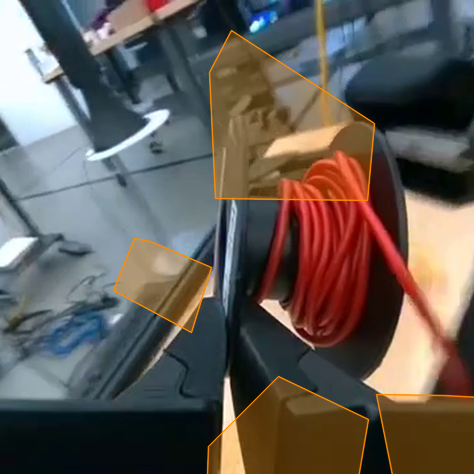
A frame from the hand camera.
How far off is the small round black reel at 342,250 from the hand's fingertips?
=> 3.3 centimetres
